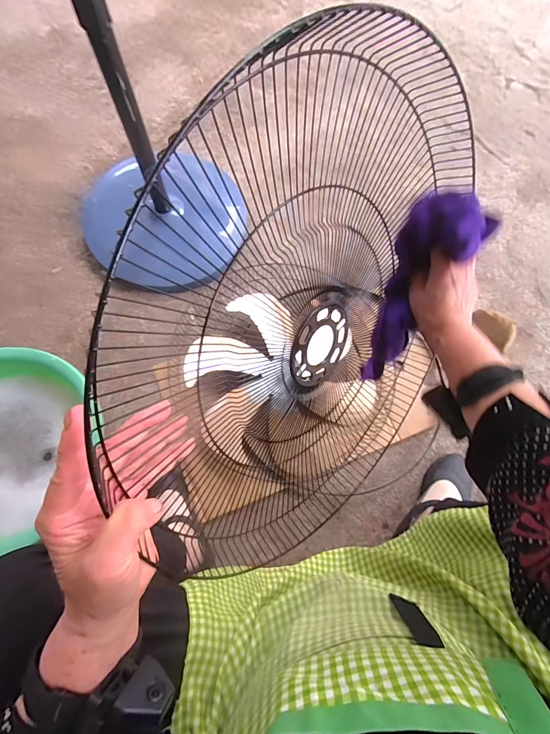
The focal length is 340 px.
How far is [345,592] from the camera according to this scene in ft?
1.237

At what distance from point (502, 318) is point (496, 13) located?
1249mm

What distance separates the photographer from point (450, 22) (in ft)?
3.974

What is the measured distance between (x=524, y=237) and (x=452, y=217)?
801mm

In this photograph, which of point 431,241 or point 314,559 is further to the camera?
point 314,559

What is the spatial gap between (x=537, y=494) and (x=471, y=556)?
22.5 cm

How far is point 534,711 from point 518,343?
863mm

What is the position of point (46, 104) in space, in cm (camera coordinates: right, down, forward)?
(-70.7, -80.8, 107.3)

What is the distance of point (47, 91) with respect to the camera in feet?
3.580

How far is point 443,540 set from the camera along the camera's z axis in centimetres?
48.7

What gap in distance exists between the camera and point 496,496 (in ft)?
0.991

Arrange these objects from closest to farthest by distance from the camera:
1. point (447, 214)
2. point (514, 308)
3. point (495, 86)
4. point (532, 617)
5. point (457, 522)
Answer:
point (532, 617) → point (447, 214) → point (457, 522) → point (514, 308) → point (495, 86)

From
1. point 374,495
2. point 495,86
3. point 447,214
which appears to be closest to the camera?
point 447,214

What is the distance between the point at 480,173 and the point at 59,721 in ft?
4.415

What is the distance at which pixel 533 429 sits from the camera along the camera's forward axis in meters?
0.288

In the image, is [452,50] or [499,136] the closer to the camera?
[499,136]

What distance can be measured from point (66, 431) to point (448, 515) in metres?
0.527

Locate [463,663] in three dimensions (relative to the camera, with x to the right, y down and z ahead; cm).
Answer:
(13.0, 20.4, 22.5)

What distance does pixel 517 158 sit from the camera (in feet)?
3.377

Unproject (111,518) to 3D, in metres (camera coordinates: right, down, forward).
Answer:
(-0.097, 0.090, 0.198)

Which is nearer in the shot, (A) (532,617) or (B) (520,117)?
(A) (532,617)

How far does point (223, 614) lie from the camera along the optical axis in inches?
15.02

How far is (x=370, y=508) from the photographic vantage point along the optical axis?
2.369 feet
